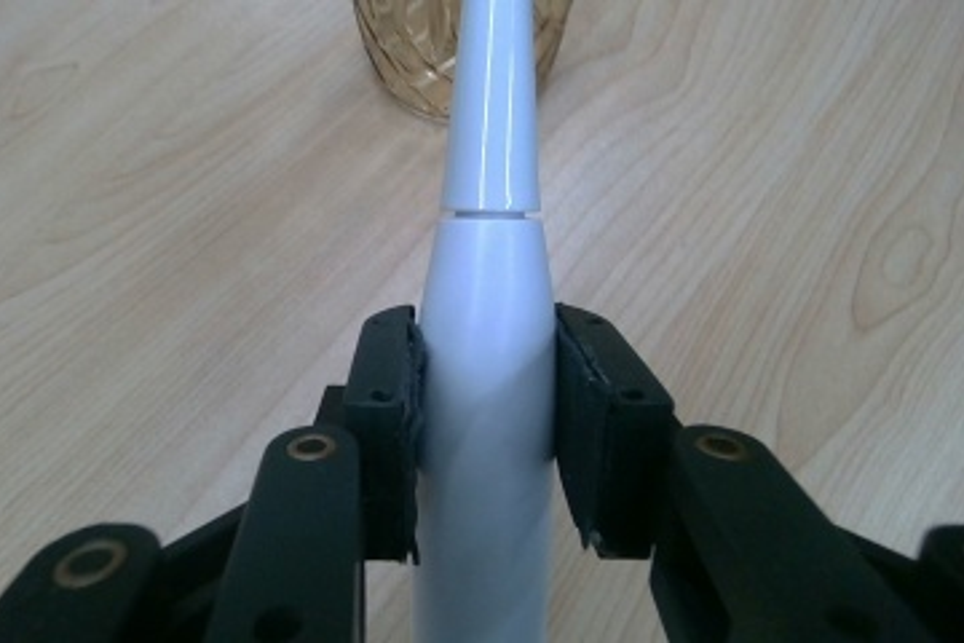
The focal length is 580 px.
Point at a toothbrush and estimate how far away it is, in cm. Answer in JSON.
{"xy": [480, 582], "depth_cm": 9.5}
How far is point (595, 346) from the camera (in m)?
0.09
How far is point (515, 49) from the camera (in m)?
0.09
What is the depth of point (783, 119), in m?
0.20
